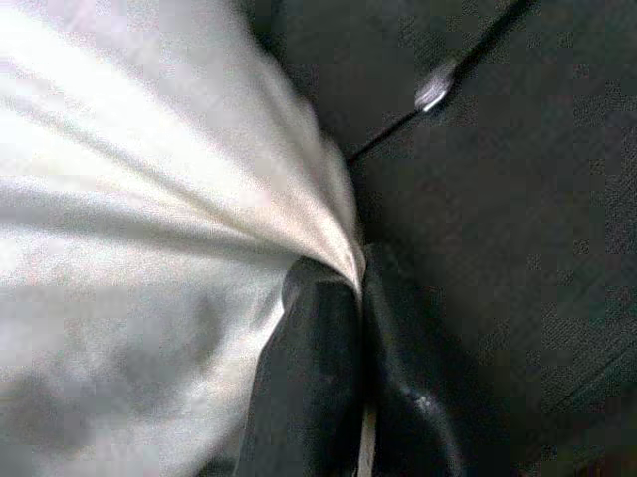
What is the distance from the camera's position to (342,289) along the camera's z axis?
7.2cm

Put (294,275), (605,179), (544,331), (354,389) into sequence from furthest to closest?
(544,331) > (605,179) > (294,275) > (354,389)

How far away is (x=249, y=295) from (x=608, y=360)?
0.374ft

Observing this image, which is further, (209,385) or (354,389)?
(209,385)

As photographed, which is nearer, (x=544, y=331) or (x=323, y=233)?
(x=323, y=233)

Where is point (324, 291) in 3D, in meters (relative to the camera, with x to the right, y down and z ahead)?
(0.001, 0.010, 0.071)

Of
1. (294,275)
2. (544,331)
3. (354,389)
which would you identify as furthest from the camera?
(544,331)

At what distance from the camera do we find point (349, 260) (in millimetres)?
82

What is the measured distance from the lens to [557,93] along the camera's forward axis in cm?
12.7

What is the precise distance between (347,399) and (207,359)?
0.054 metres

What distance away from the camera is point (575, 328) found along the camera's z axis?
5.20 inches

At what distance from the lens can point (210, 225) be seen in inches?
3.53

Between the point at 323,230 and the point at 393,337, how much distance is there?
0.029 meters

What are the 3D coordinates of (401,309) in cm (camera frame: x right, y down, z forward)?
(1.3, 1.2, 6.7)

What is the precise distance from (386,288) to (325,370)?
20mm

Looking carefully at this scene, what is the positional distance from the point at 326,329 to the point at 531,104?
0.385ft

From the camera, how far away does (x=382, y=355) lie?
0.062 metres

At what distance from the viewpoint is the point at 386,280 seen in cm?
7.2

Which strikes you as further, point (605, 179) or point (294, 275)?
point (605, 179)

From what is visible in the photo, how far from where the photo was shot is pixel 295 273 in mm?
83

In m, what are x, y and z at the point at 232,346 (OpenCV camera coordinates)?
(-0.021, 0.027, 0.099)

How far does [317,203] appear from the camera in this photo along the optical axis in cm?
8.8
